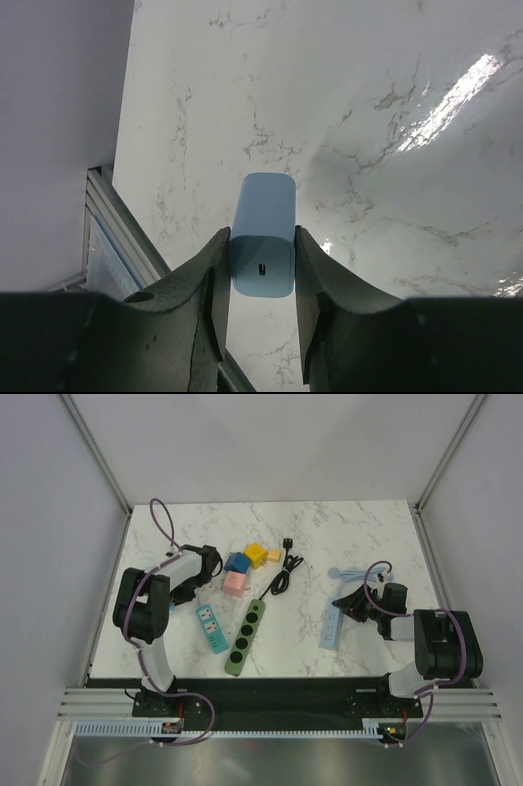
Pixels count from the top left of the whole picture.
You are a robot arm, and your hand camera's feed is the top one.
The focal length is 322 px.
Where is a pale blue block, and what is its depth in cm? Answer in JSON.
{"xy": [263, 220], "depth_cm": 13.2}
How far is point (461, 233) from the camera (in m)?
0.14
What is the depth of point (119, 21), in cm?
30.4
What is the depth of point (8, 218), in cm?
40.4
